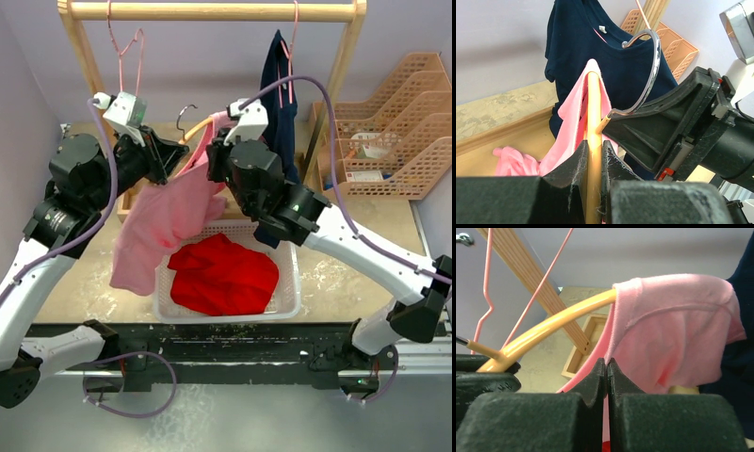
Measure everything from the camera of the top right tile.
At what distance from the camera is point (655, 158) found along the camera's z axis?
177mm

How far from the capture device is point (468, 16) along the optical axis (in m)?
0.450

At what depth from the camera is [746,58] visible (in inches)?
4.71

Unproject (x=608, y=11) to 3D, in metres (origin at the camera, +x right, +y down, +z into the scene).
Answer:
(0.006, -0.406, 0.716)

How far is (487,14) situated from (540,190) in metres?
0.599

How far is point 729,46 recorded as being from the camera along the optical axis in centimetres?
62.8

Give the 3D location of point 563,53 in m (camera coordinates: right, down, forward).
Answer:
(-0.122, -0.168, 0.505)

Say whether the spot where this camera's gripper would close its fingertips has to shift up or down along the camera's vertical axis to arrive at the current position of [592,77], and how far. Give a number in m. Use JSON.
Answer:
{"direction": "up", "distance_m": 0.062}

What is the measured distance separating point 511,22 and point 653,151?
0.559 meters

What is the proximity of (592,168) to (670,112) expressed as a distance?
3.26 inches

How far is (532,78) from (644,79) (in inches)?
20.79

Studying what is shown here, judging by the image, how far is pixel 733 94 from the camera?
4.84 inches

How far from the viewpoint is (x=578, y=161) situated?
0.097 metres

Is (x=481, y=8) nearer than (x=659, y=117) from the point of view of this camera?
No

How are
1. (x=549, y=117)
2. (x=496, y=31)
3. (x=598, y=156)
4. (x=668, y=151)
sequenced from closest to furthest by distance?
(x=598, y=156) < (x=668, y=151) < (x=496, y=31) < (x=549, y=117)

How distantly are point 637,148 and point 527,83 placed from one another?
0.647 meters

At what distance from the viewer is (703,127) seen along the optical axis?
0.451ft

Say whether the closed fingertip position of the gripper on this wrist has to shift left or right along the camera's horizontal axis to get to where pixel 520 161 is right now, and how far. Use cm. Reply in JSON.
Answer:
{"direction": "left", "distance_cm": 22.5}

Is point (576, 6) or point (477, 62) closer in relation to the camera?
point (576, 6)

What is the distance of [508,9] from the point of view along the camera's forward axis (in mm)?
493

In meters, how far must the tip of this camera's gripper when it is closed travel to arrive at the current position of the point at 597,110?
0.028

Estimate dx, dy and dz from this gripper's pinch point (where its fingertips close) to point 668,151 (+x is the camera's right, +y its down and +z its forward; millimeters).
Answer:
(62, 8, 12)

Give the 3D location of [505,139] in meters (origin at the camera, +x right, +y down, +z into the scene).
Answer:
(-0.313, 0.080, 0.552)

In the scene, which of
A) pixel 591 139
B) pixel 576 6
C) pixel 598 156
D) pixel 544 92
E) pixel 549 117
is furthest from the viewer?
pixel 544 92

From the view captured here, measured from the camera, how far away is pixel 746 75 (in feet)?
0.402

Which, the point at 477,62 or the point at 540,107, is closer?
the point at 477,62

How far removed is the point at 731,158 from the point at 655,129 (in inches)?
2.51
